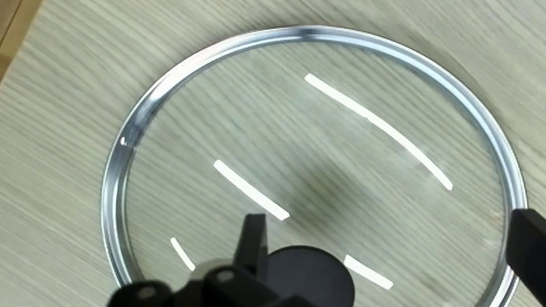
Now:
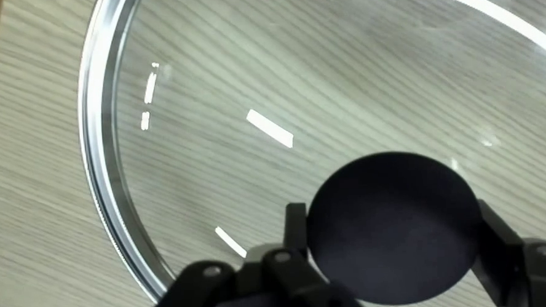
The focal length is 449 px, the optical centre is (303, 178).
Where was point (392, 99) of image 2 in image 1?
[336, 186]
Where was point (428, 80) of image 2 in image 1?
[368, 177]
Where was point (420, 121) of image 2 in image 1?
[357, 208]
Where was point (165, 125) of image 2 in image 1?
[141, 167]
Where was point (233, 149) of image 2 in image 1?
[196, 199]
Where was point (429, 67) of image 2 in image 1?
[370, 167]
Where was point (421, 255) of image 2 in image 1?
out of view
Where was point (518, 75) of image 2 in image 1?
[440, 189]
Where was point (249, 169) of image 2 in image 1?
[206, 217]
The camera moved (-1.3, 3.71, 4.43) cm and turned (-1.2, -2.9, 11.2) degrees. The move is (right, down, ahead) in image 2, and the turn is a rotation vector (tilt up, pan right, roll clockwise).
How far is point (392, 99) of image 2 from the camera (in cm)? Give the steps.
Match in image 1: (336, 186)
Lens distortion: small
With the camera's turn undone = (336, 186) rotated by (1.2, 2.9, -11.2) degrees = (359, 168)
Shift in y = 168 - 99 = 69 px
Pixels from centre = 168 - 178 = -10 px
Depth = (focal length * move down - pixels from centre * move ahead) / shift = (449 * 3.71 - (-10) * 4.43) / 69 = (1665.79 - (-44.3)) / 69 = 1710.09 / 69 = 24.8 cm
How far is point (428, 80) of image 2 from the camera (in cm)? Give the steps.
Match in image 1: (368, 177)
Lens distortion: small
With the camera's turn undone = (368, 177) rotated by (1.2, 2.9, -11.2) degrees = (389, 153)
Shift in y = 153 - 80 = 73 px
Pixels from centre = 153 - 178 = -25 px
Depth = (focal length * move down - pixels from centre * move ahead) / shift = (449 * 3.71 - (-25) * 4.43) / 73 = (1665.79 - (-110.75)) / 73 = 1776.54 / 73 = 24.3 cm
